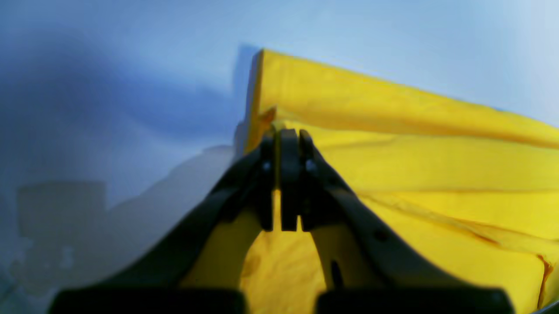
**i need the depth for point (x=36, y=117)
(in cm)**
Approximately 14.7 cm.

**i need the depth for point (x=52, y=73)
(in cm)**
Approximately 14.8 cm.

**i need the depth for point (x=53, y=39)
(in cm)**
Approximately 14.7 cm.

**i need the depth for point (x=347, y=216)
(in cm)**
Approximately 6.7 cm.

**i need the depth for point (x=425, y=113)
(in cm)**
Approximately 22.8 cm.

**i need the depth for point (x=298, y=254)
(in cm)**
Approximately 19.5 cm.

